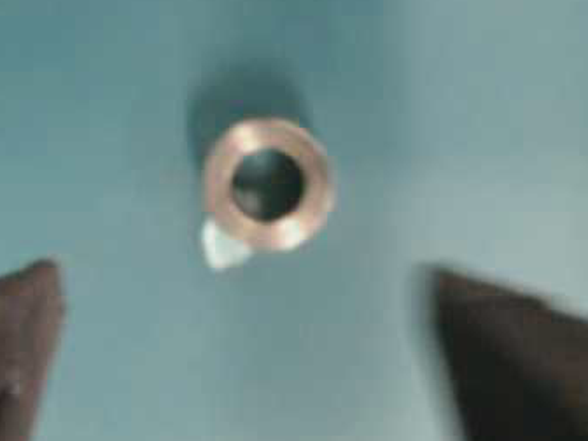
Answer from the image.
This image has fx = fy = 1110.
Prompt: distance camera the small pale tape scrap at column 224, row 245
(in cm)
Response: 20.7 cm.

Prompt: Tell me the distance from the camera to the washer at column 268, row 175. (in cm)
Response: 20.5 cm.

Prompt: Between the small pale tape scrap at column 224, row 245 and the washer at column 268, row 175, what's the distance in cm?
Response: 1.6 cm.

Prompt: depth of the spot at column 202, row 394
(in cm)
Response: 21.1 cm.

Prompt: Depth to the spot at column 198, row 440, please. (in cm)
Response: 21.2 cm.

Prompt: depth of the spot at column 242, row 298
(in cm)
Response: 20.9 cm.

